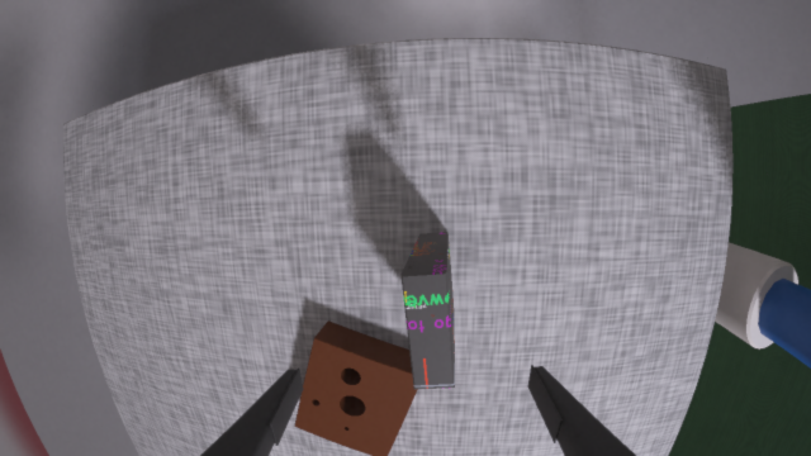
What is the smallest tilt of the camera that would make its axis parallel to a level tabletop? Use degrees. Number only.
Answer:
78
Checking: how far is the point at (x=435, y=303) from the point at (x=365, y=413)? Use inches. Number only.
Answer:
6
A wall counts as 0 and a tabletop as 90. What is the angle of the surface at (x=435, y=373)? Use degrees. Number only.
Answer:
90
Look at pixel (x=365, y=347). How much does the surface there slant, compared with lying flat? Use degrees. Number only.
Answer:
90
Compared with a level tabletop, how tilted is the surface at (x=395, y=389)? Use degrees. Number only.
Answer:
0
